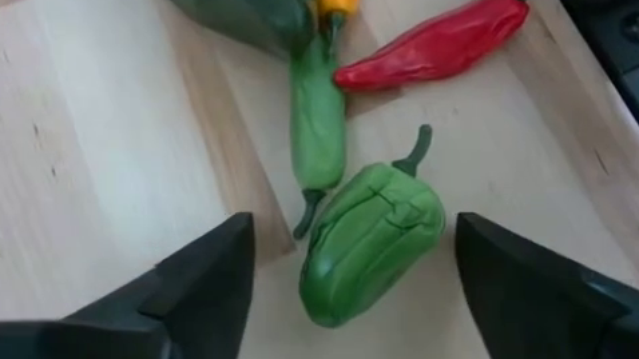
Work out how much farther the surface at (63,224) lies from the camera than the small lumpy green plastic pepper at (368,243) does.
Answer:
2.0 centimetres
Depth of the surface at (238,194) from the viewer?
Answer:
11.5 centimetres
Report the depth value at the surface at (153,276).
Answer:
7.3 centimetres
Tell me how far it is between the small lumpy green plastic pepper at (368,243) and the surface at (243,0).
Answer:
6.2 centimetres
Depth estimate for the surface at (243,0), please.
Answer:
9.8 centimetres
From the camera's point of view, is the surface at (27,102) more than 5 centimetres away? (Y/N)
Answer:
Y
